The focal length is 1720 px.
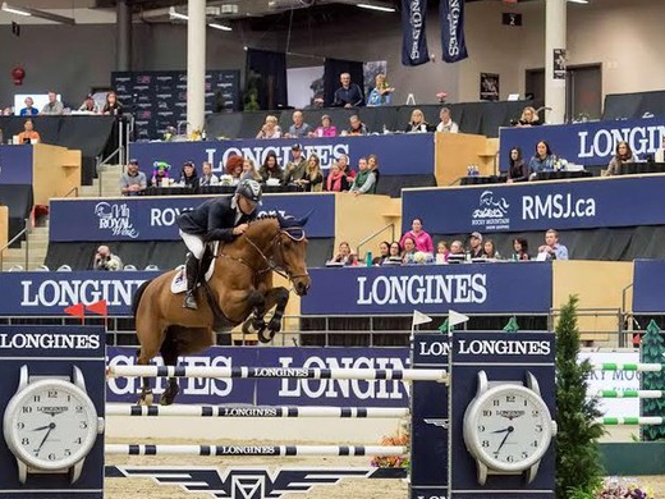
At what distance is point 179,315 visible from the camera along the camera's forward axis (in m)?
17.9

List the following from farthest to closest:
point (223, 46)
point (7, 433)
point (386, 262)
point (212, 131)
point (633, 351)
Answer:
point (223, 46)
point (212, 131)
point (386, 262)
point (633, 351)
point (7, 433)

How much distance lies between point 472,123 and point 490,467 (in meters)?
23.2

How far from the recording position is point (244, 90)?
4267 centimetres

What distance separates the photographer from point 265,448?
40.5ft

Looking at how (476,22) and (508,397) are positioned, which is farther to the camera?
(476,22)

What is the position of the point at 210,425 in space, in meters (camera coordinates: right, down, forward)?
(-1.83, 2.63, 25.76)

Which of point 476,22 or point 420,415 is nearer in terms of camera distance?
point 420,415

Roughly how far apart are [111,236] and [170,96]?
35.7ft

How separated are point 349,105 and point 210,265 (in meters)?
20.0

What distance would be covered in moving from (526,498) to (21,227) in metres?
24.9

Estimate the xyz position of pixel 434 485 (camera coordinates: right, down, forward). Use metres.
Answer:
(0.72, 1.67, 12.15)

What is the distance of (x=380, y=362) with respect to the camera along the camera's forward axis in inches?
976

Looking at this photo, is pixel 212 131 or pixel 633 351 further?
pixel 212 131

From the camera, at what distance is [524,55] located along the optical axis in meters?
42.2

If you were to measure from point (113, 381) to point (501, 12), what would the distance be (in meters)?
19.0

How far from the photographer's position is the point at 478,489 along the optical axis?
11.9 metres

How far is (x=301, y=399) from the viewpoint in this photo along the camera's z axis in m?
25.6

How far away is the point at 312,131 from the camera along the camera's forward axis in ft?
116

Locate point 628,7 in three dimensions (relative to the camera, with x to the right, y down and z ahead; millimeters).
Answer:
(6898, -5647, 40044)

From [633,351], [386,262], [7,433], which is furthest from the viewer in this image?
[386,262]

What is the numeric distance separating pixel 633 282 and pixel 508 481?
1339 centimetres

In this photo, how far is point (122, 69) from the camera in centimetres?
4667
